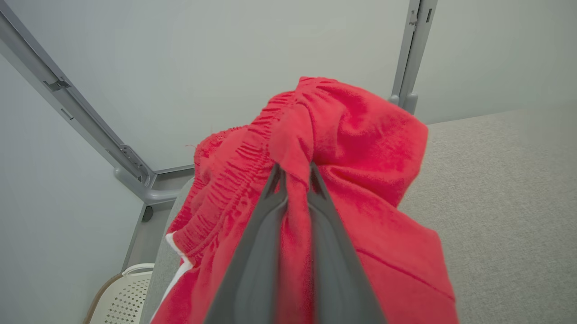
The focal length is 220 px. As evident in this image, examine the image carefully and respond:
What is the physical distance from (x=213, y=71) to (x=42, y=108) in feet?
1.341

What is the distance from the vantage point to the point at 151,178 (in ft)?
2.863

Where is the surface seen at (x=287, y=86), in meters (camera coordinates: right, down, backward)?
(0.000, -0.219, -0.696)

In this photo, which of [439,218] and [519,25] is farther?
[519,25]

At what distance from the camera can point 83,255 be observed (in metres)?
0.516

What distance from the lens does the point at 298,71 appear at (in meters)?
0.665

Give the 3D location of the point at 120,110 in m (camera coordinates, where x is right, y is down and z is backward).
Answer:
(-0.533, -0.145, -0.688)

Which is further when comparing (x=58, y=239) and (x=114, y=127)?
(x=114, y=127)

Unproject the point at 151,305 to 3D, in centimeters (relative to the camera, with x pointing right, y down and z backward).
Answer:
(-18.8, 20.8, -29.4)

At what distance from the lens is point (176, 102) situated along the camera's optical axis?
694mm

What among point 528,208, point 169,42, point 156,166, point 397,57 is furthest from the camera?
point 156,166

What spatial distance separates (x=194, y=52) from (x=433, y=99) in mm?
811

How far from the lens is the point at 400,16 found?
0.584m

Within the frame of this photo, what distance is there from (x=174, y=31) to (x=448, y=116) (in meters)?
0.968

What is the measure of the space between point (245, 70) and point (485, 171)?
1.989 feet

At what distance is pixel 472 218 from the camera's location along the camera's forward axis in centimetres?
30.2

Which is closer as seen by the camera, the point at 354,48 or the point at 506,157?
the point at 506,157

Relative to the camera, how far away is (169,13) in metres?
0.525

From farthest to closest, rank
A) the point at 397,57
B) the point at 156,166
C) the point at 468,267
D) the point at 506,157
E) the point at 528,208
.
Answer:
the point at 156,166
the point at 397,57
the point at 506,157
the point at 528,208
the point at 468,267

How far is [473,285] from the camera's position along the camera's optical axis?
0.818 ft

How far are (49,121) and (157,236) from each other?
1.483 ft

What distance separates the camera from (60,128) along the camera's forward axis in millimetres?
514

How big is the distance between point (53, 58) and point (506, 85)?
56.11 inches
